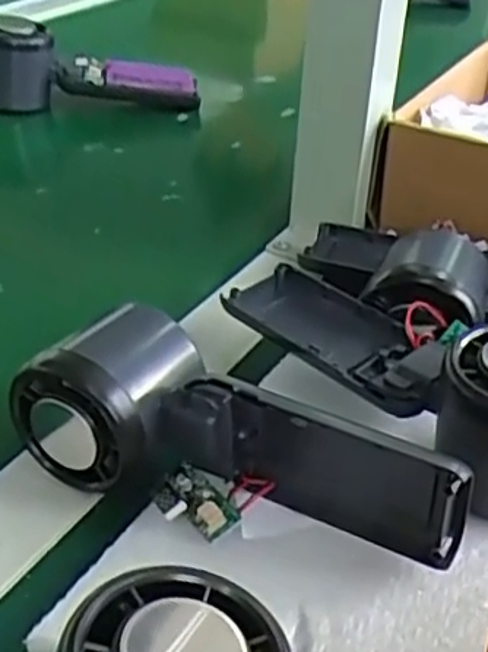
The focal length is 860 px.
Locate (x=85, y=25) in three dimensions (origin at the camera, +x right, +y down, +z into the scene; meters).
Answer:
(-0.269, -0.510, 1.512)

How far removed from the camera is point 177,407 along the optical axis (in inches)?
12.13

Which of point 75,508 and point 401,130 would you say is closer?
point 75,508

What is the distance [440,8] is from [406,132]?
0.629 metres

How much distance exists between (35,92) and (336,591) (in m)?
0.489

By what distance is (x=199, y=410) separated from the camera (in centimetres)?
30.4

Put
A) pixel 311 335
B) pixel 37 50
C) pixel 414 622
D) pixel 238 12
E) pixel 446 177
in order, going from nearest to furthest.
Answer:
pixel 414 622, pixel 311 335, pixel 446 177, pixel 37 50, pixel 238 12

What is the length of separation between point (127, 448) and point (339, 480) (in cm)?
7.5

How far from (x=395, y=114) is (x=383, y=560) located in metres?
0.272

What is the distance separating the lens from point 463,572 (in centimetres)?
28.8

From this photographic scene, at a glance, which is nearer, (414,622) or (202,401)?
(414,622)

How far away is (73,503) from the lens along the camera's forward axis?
324 mm

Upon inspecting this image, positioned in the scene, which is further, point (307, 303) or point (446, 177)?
point (446, 177)

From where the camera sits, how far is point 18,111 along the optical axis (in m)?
0.650

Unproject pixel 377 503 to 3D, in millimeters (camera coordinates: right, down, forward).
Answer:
(46, 61, 293)

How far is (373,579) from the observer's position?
0.938 ft

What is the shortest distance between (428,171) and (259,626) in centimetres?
31.5

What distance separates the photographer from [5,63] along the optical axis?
0.624 m

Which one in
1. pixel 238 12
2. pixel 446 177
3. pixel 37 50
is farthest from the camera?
pixel 238 12

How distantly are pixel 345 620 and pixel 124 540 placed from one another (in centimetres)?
7.9

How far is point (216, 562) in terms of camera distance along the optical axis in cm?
28.9

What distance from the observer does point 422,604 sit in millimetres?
278

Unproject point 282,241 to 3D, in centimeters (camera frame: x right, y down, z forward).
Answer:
(2.2, -4.7, 49.1)
